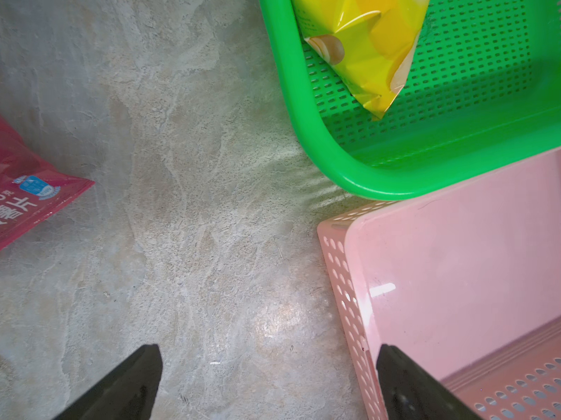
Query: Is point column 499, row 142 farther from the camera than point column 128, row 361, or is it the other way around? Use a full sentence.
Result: Of point column 499, row 142 and point column 128, row 361, the one sitting further away is point column 499, row 142.
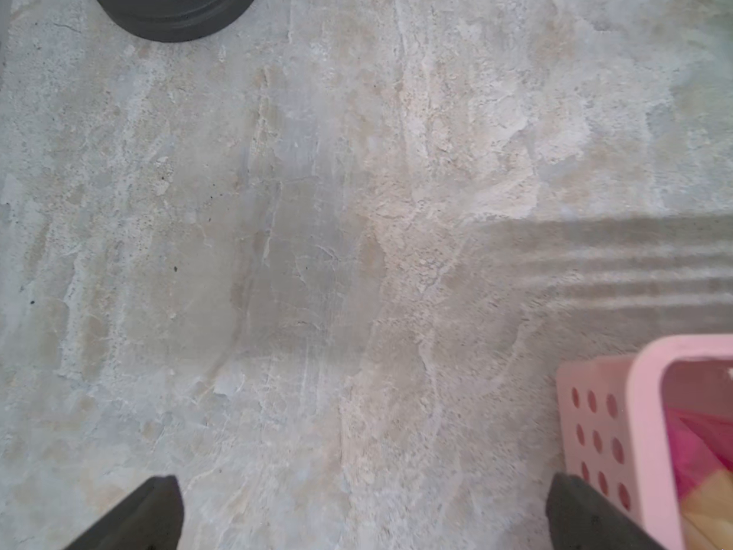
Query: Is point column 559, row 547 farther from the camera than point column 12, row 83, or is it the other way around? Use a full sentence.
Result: Of point column 559, row 547 and point column 12, row 83, the one sitting further away is point column 12, row 83.
